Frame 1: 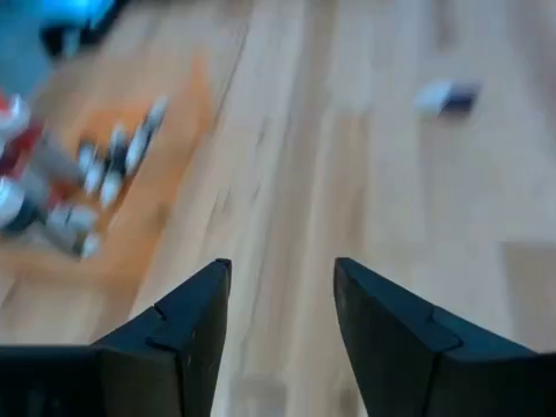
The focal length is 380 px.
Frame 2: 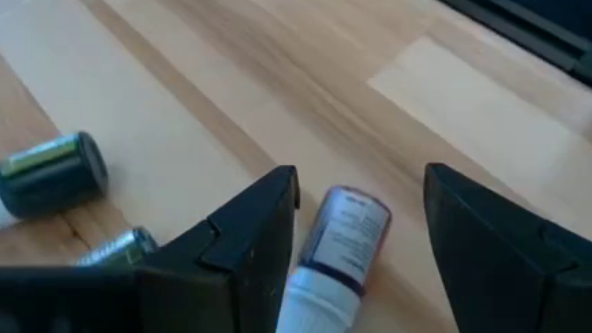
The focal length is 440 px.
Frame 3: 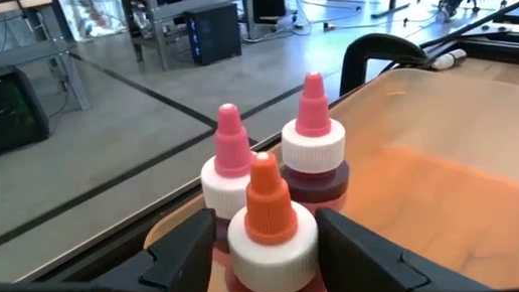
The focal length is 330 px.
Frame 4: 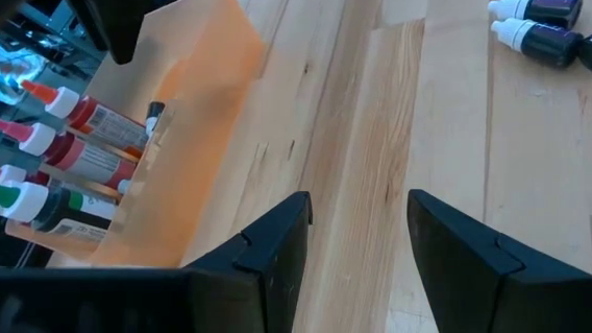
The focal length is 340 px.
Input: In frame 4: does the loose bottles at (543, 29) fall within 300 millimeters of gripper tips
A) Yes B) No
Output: A
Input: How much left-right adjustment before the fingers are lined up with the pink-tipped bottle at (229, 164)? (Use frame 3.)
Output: left by 12 millimeters
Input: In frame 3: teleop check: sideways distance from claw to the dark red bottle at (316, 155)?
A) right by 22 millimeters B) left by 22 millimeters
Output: A
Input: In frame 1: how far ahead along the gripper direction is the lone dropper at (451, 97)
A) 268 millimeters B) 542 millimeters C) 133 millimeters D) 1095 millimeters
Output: A
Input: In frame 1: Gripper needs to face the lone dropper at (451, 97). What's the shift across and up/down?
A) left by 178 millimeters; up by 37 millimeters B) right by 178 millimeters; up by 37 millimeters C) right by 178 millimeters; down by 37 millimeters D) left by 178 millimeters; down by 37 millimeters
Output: B
